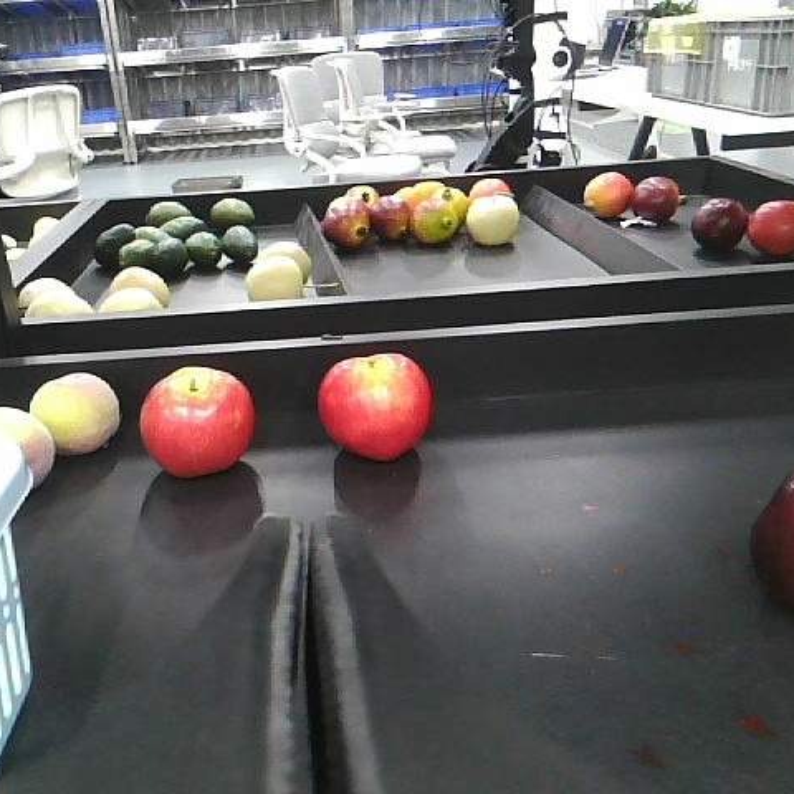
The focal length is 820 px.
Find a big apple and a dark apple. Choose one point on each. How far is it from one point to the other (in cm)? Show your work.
Big apple: at (199, 414), depth: about 67.1 cm
Dark apple: at (717, 227), depth: about 115.9 cm
Difference in the image plane: about 71.0 cm
Depth difference = 115.9 - 67.1 = 48.8 cm
Distance = sqrt(difference in the image plane^2 + depth difference^2) = sqrt(71.0^2 + 48.8^2) = 86.2 cm
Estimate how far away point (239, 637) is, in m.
0.083
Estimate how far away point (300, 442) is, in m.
0.759
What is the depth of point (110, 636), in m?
0.527
